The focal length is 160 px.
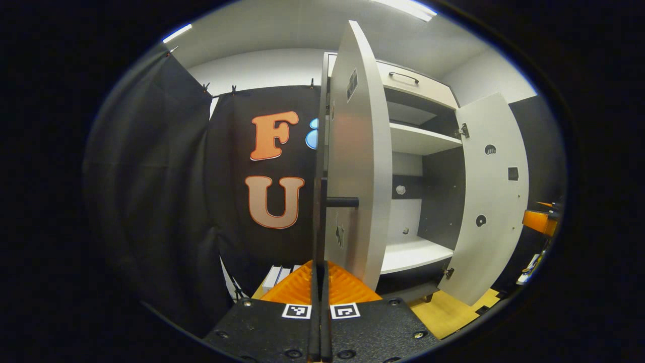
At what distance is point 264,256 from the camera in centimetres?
63.7

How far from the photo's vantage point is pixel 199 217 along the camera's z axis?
0.606 meters

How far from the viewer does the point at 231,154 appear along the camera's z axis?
0.628m

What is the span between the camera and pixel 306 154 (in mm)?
629

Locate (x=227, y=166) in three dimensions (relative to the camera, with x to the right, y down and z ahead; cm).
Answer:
(-41.8, -8.9, 62.9)

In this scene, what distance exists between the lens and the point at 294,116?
2.052 feet

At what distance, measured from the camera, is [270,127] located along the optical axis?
62.5 centimetres

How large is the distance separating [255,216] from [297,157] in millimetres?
333

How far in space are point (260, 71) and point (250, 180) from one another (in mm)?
745

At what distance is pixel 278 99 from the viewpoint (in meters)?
0.625

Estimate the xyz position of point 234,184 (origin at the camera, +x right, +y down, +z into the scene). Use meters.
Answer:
(-0.380, 0.003, 0.631)

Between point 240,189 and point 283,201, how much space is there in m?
0.201

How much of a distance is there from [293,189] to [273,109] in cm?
41.7

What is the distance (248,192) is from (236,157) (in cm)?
18.5

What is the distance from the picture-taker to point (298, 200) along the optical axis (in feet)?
2.080

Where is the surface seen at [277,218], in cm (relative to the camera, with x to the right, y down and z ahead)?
(-18.1, 15.8, 63.3)

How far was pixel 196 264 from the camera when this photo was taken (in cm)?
55.9

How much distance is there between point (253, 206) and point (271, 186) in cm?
12.6
